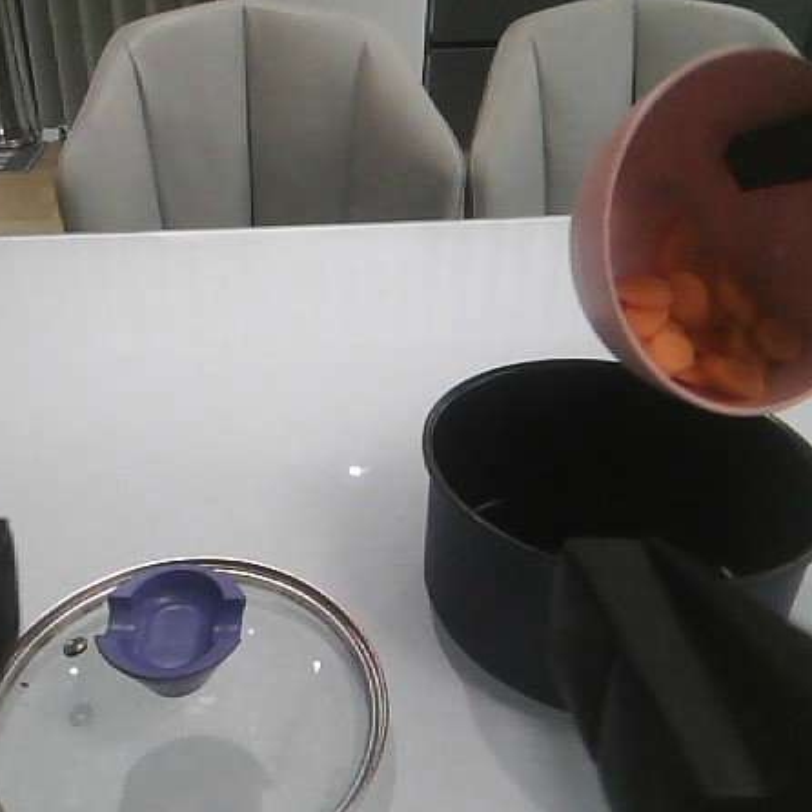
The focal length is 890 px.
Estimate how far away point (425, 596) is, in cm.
44.3
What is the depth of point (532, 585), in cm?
34.6
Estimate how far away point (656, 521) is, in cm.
47.5
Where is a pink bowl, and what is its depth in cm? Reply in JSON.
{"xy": [798, 239], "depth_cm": 36.3}
